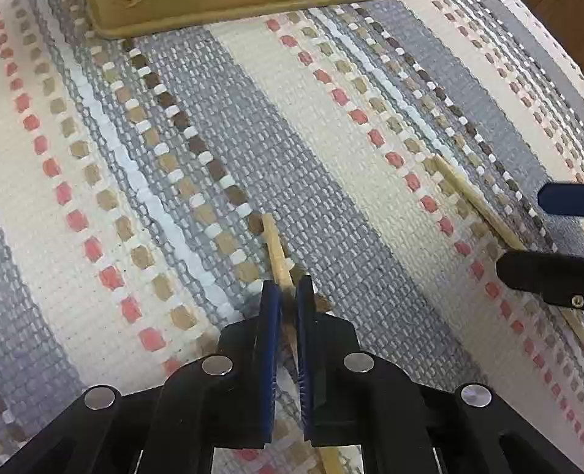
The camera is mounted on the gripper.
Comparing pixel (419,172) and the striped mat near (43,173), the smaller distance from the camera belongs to the striped mat near (43,173).
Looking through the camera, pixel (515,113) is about 19.6 centimetres away.
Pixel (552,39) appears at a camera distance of 24.8 centimetres.
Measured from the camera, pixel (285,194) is 14.6 centimetres away.
